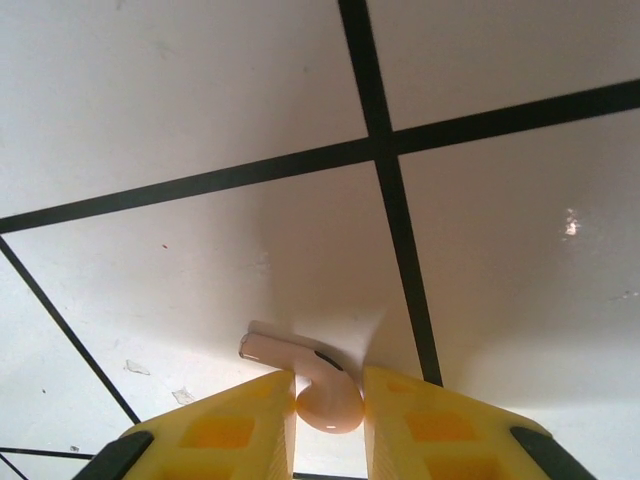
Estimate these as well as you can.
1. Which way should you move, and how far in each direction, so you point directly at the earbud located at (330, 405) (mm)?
right by 0, down by 3
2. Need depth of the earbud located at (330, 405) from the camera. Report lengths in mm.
92
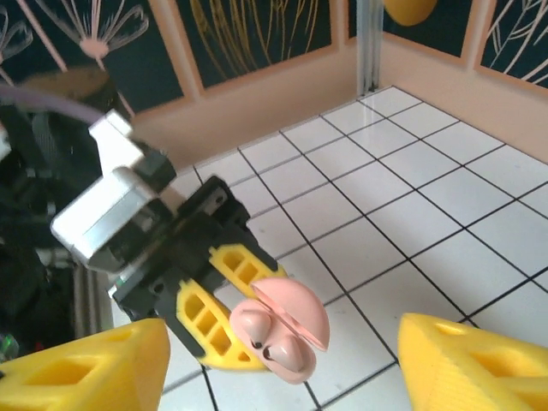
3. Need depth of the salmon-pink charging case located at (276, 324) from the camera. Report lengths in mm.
166
